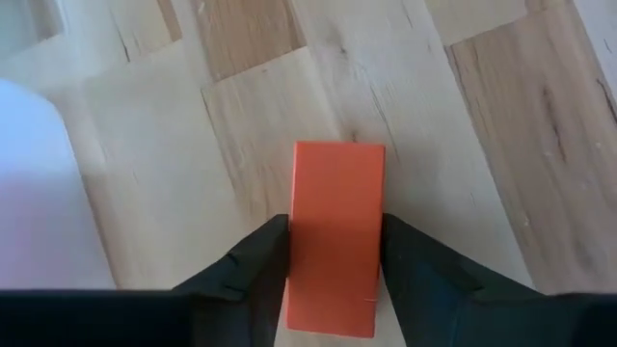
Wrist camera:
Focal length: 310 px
- distance camera to the red-orange bar at 335,236: 0.10 m
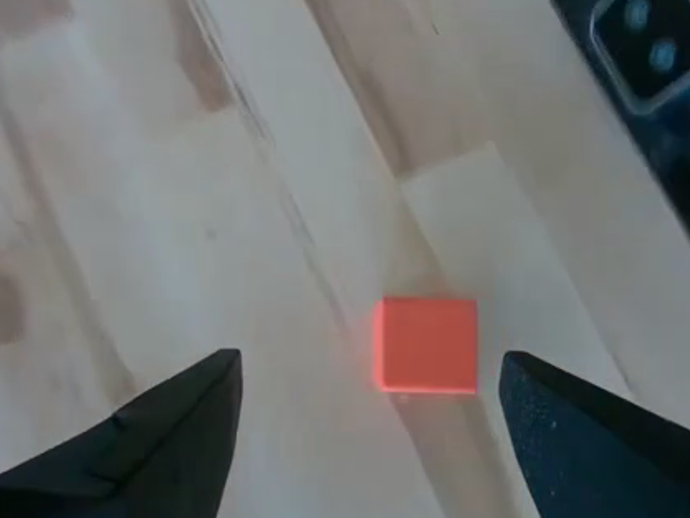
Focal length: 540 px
- distance camera to the red-orange cube: 0.17 m
